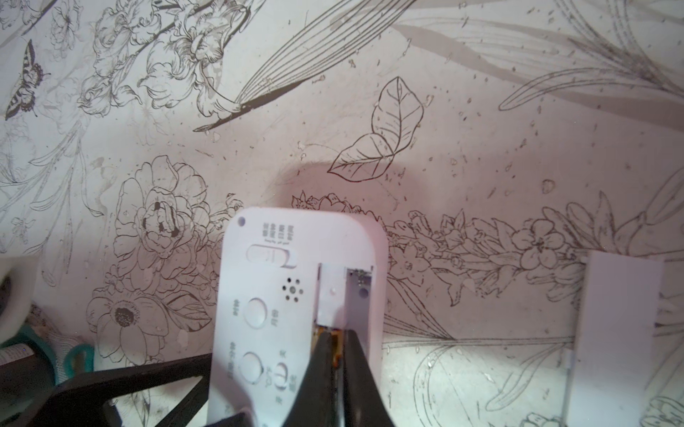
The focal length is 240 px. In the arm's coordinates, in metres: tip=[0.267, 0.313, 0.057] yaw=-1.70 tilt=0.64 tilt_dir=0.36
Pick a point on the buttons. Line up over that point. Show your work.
Buttons: at (257, 312)
Spot straight below the gripper: (364, 310)
Offset right in the picture: about -0.038 m
Offset up in the picture: about 0.008 m
Picture right, in the arm's axes = (cos(yaw), sin(yaw)) = (cos(-1.70), sin(-1.70)) = (-0.129, -0.992)
Picture up, in the arm's axes = (-sin(yaw), cos(yaw)) = (0.992, -0.129)
Move = offset right * picture right + offset up * picture up = -0.038 * (-0.129, -0.992) + 0.008 * (0.992, -0.129) = (0.013, 0.037) m
Goal = tip + move = (0.267, 0.313) + (0.013, 0.037) = (0.280, 0.350) m
Length of the move = sqrt(0.013^2 + 0.037^2) = 0.039 m
Lined up before moving (within 0.02 m)? 0.039 >= 0.02, so no
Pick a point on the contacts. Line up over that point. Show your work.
Contacts: at (360, 275)
Spot straight below the gripper: (364, 310)
Offset right in the picture: about 0.008 m
Offset up in the picture: about 0.025 m
Picture right, in the arm's axes = (cos(yaw), sin(yaw)) = (cos(-1.70), sin(-1.70)) = (-0.129, -0.992)
Picture up, in the arm's axes = (-sin(yaw), cos(yaw)) = (0.992, -0.129)
Move = offset right * picture right + offset up * picture up = 0.008 * (-0.129, -0.992) + 0.025 * (0.992, -0.129) = (0.024, -0.011) m
Goal = tip + move = (0.267, 0.313) + (0.024, -0.011) = (0.291, 0.302) m
Length of the move = sqrt(0.024^2 + (-0.011)^2) = 0.026 m
Lined up before moving (within 0.02 m)? 0.026 >= 0.02, so no
